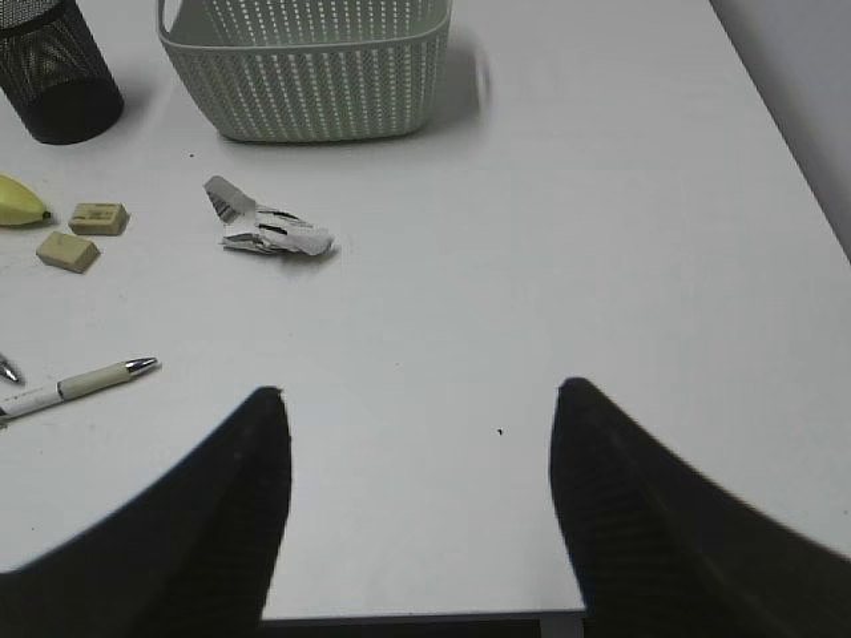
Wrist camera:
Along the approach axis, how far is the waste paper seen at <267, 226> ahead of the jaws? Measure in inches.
About 12.7 in.
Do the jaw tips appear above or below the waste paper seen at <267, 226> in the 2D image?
Below.
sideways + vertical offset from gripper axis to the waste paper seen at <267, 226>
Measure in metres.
0.098 m to the left, 0.068 m down.
